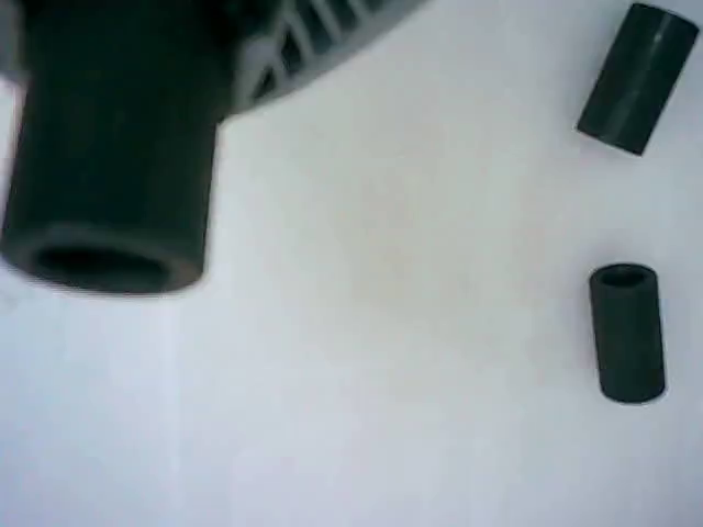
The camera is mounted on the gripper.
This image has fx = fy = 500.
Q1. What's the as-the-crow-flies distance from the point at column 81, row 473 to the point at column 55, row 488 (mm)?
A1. Somewhere around 17 millimeters.

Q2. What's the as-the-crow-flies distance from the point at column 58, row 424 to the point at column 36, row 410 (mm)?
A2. Somewhere around 18 millimeters.

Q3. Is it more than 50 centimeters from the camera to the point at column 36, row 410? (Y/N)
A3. N

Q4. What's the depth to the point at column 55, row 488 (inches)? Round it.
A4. Roughly 10 inches from the viewpoint.

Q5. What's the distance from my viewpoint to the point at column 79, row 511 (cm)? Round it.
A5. It's roughly 26 centimeters from the lens.

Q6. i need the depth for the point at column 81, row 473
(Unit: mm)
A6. Its depth is about 265 millimeters.

